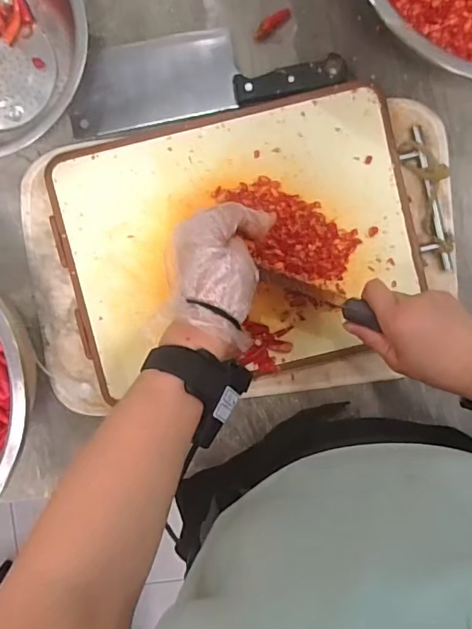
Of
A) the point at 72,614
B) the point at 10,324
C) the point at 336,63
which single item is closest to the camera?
the point at 72,614

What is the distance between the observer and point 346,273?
0.477 metres

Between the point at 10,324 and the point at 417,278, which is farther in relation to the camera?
the point at 417,278

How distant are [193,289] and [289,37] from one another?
0.295 meters

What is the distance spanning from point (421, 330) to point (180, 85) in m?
0.337

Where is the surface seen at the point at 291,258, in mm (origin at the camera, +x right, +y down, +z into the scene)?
(55, -55, 468)

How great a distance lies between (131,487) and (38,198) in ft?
1.075

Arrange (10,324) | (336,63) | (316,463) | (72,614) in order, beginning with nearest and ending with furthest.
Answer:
(72,614) → (316,463) → (10,324) → (336,63)

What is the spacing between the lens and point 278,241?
0.466 metres

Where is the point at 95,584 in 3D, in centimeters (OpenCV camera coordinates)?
(-7.6, 14.7, 25.9)

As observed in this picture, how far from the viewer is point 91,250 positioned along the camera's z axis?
47.9cm

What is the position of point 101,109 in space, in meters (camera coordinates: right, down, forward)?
(-0.137, -0.209, 0.486)

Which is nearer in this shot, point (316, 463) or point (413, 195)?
point (316, 463)

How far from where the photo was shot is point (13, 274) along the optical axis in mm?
496

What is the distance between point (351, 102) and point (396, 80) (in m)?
0.062

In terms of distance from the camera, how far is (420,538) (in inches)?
7.70

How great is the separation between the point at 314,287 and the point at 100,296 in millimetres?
213

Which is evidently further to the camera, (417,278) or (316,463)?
(417,278)

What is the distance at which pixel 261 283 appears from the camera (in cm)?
48.4

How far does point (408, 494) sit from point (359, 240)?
28.7 centimetres

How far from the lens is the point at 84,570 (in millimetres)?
256

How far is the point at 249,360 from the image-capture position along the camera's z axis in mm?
480

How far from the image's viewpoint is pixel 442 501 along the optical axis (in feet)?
0.751
